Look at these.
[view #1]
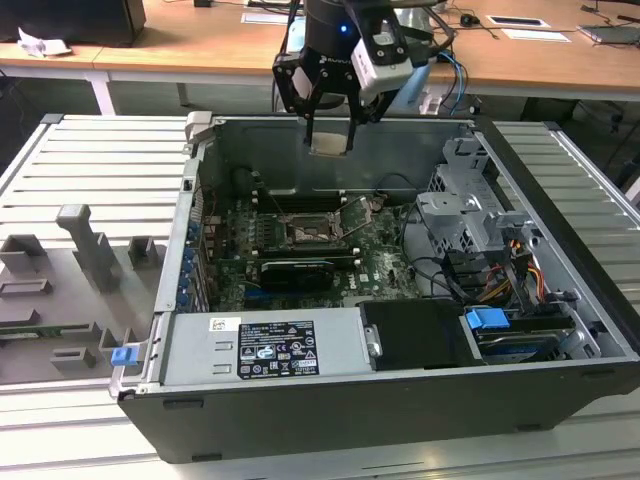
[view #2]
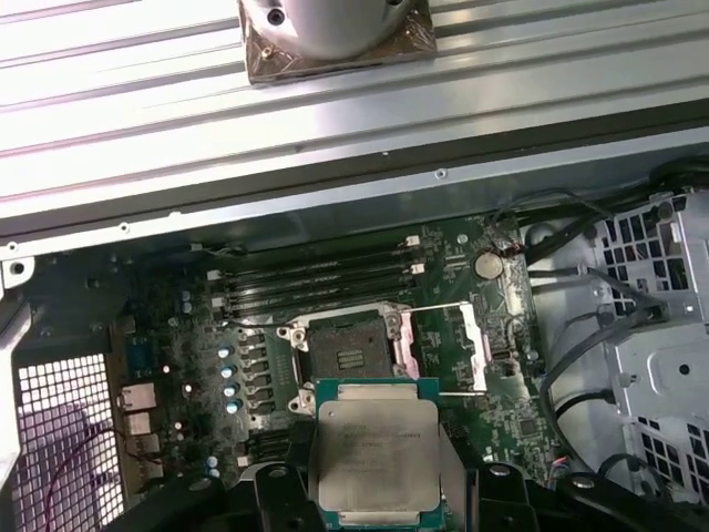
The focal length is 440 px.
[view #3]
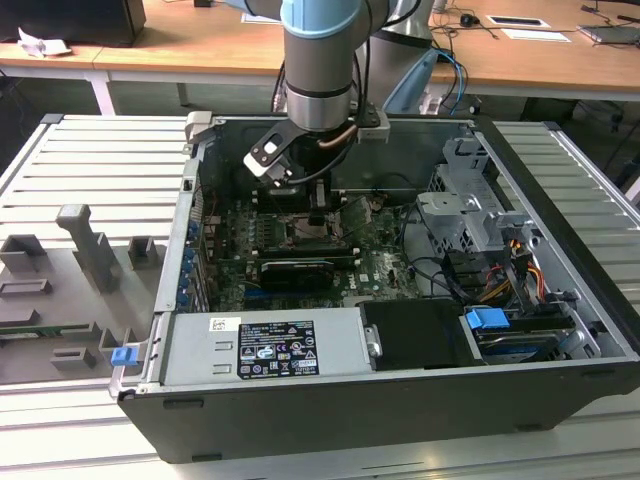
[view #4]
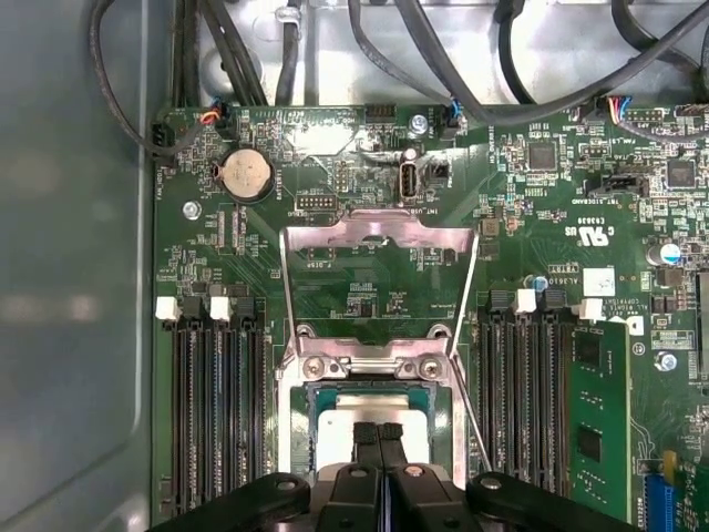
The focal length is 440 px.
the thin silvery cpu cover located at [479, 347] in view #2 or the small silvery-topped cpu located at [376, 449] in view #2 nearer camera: small silvery-topped cpu
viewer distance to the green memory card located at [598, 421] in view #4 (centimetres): 15.6
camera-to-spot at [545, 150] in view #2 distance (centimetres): 18.7
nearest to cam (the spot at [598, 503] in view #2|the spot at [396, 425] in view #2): spot at [598, 503] in view #2
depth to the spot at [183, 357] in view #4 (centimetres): 17.7
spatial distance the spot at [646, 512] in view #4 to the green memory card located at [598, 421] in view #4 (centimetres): 5.8
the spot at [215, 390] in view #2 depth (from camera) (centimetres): 32.9
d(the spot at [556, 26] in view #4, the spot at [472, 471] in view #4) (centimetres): 19.9
